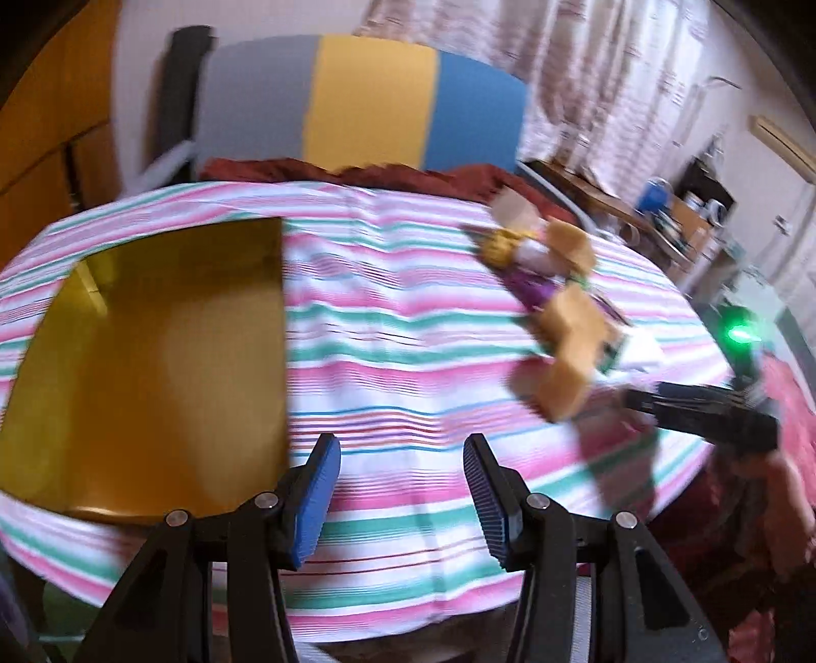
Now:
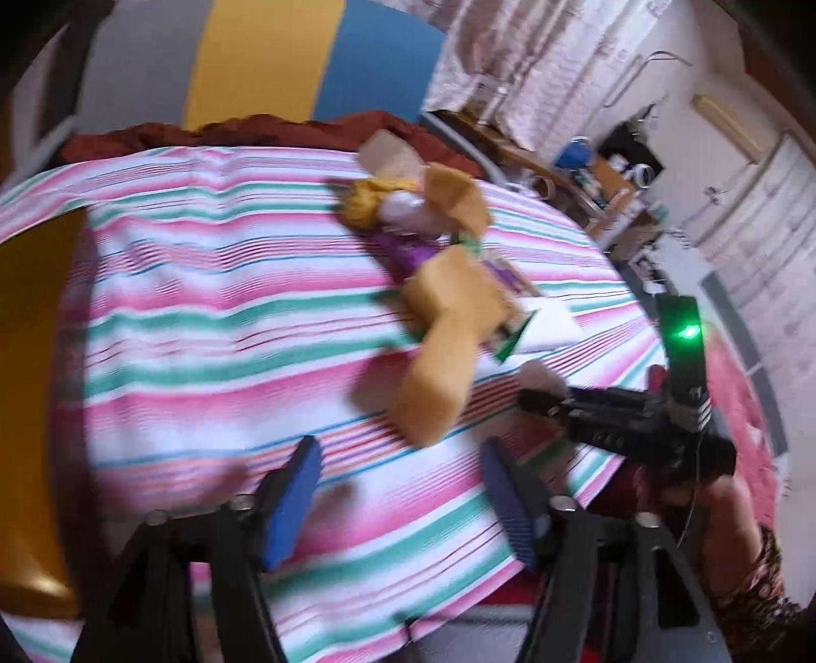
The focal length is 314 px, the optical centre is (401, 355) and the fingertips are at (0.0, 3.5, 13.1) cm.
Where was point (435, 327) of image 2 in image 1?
[564, 340]
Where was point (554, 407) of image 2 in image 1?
[645, 403]
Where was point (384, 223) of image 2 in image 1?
[518, 263]
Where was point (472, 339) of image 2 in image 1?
[592, 346]
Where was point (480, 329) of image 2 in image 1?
[594, 343]
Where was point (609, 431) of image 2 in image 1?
[688, 416]
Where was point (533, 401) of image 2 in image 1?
[630, 400]
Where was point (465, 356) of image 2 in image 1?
[587, 360]
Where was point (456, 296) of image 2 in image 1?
[578, 319]
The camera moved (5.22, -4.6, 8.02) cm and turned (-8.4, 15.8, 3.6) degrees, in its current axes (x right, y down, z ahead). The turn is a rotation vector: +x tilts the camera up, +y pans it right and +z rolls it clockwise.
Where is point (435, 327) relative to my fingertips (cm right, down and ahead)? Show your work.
Same point in image 1: (564, 340)
Lens distortion: too large to triangulate
Depth by eye ≈ 19.1 cm
Right of the camera = (x - centre x) · depth / focal length = (435 - 401) · 19.1 / 314 = 2.1 cm
Down from the camera = (y - centre y) · depth / focal length = (327 - 355) · 19.1 / 314 = -1.7 cm
From the fingertips = (right, down, depth) - fingertips = (2.1, -1.7, 19.1) - (0.0, 3.5, 13.1) = (2.1, -5.2, 6.0) cm
Between the fingers? no
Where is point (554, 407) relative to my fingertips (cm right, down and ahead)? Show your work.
Same point in image 1: (645, 403)
Lens distortion: large, but it mostly cancels out here
Without the rotation = (645, 403) rotated by (8.4, -15.8, -3.6) degrees = (528, 342)
Shift in y = 342 - 407 = -65 px
Pixels from centre = 342 - 355 = -13 px
Depth = (focal length · move down - pixels from centre · move ahead) / shift = (314 · (-4.6) - (-13) · 8.02) / (-65) = (-1444.4 - (-104.26)) / (-65) = -1340.14 / (-65) = 20.6 cm
Right of the camera ≈ 11.1 cm
Down from the camera ≈ 3.7 cm
From the fingertips = (right, down, depth) - fingertips = (11.1, 3.7, 20.6) - (0.0, 3.5, 13.1) = (11.1, 0.2, 7.5) cm
Between the fingers? no
